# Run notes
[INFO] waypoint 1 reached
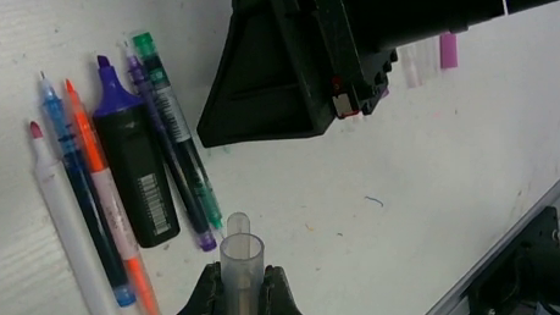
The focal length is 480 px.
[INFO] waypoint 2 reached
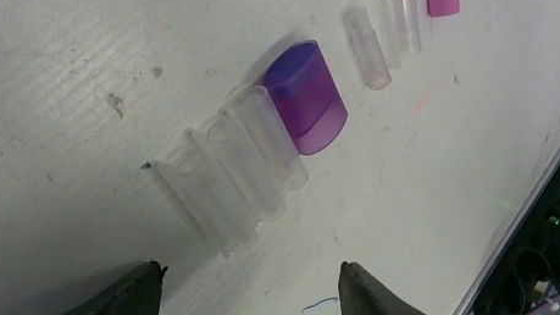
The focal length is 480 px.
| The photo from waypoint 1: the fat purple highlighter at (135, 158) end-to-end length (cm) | 9.7 |
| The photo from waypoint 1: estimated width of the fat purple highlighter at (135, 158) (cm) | 2.4 |
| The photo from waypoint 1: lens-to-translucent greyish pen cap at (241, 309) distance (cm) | 10.4 |
